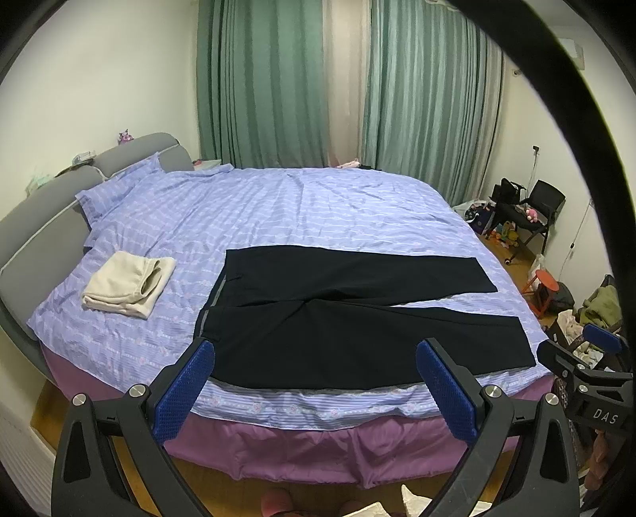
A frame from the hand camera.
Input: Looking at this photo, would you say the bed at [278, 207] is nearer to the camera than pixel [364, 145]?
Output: Yes
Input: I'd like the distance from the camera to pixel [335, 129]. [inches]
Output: Close to 82.8 in.
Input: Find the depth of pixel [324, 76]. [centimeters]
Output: It's about 177.0 cm away.
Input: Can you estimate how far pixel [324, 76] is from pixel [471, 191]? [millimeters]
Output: It's about 2082 mm.
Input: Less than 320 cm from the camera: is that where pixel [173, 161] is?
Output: Yes
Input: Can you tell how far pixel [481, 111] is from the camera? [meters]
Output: About 1.768 m from the camera.
